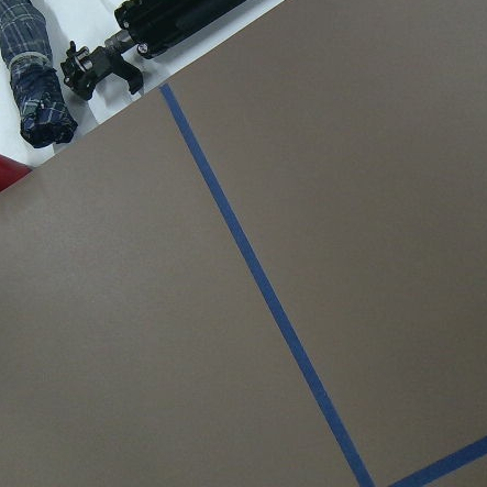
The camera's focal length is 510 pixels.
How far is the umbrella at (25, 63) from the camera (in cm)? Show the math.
Physical span ≈ 5.0 cm
Edge pixels: (9, 68), (52, 57)
Span in pixels = sqrt((52 - 9)^2 + (68 - 57)^2) = 44 px
Depth = focal length * physical span / span in pixels = 510 * 5.0 / 44 = 58.0 cm
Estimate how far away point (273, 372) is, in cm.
41.2
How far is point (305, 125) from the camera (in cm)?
44.4
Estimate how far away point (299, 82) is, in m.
0.453
